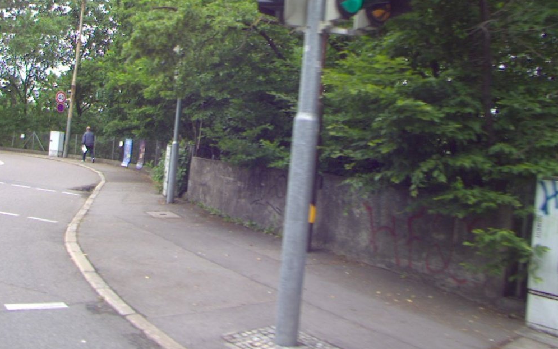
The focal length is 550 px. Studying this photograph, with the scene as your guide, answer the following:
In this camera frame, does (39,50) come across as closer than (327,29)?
No

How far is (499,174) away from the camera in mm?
5940

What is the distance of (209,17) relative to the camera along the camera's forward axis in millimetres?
8262

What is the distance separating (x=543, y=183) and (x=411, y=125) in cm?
128

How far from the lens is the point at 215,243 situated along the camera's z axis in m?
7.73

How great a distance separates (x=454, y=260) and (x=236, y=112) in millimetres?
5107

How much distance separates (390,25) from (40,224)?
606 cm

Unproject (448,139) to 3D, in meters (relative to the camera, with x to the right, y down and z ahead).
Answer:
(1.69, -0.35, 5.87)

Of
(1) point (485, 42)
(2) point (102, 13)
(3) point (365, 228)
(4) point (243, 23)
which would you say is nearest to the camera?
(1) point (485, 42)

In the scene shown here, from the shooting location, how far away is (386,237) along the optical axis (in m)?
7.23

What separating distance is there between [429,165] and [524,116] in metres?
1.07

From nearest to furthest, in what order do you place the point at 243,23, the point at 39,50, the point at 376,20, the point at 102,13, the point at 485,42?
the point at 376,20 < the point at 485,42 < the point at 243,23 < the point at 39,50 < the point at 102,13

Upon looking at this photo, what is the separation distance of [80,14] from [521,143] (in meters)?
32.4

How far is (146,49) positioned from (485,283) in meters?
4.97

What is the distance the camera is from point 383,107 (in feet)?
21.2

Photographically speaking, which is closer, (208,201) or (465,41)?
(465,41)

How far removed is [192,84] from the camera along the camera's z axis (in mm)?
9921

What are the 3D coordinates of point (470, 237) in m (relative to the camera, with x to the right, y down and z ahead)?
(2.05, 0.65, 6.39)

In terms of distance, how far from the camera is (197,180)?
11962 millimetres

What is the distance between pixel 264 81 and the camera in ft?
34.0

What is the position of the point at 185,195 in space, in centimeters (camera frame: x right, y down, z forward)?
(-213, 46, 1245)

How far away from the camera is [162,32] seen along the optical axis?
7.37 meters

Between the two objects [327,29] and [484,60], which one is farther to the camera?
[484,60]
